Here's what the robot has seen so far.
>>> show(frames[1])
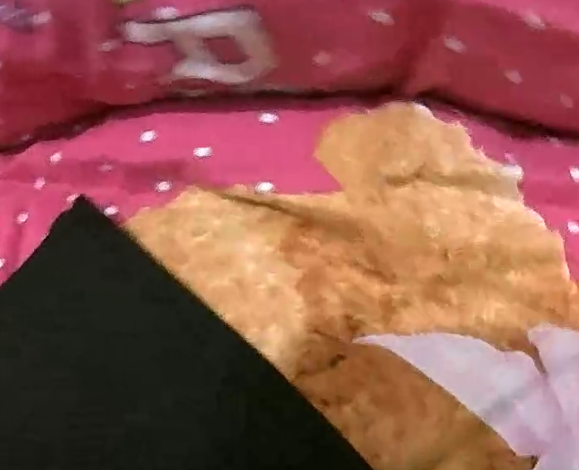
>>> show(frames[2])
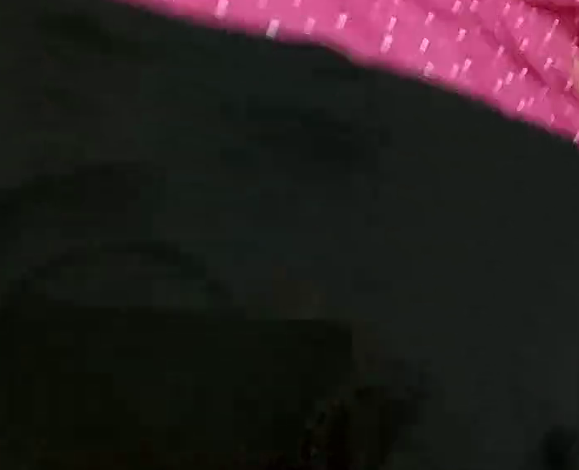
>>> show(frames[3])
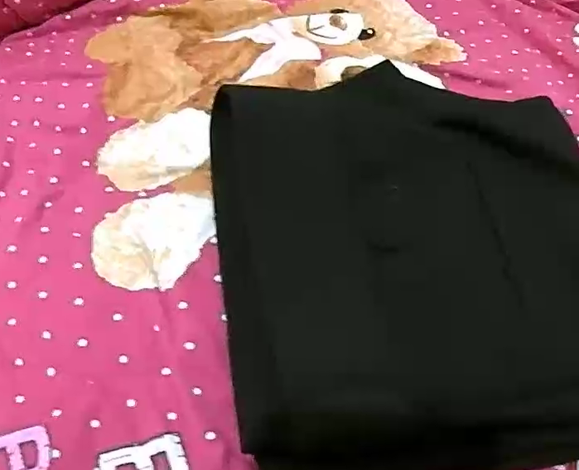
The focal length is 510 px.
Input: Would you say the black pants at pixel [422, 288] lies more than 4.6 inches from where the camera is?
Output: Yes
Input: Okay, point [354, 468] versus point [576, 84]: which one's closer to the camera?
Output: point [354, 468]
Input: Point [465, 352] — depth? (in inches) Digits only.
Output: 7.7
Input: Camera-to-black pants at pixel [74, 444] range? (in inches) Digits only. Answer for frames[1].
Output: 4.2
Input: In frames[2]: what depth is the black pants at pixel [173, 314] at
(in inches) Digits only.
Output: 4.8
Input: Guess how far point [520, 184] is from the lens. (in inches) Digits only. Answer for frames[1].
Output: 5.2
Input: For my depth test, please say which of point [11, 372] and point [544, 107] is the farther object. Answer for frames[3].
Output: point [544, 107]
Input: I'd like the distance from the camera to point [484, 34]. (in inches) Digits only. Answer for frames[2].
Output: 10.7
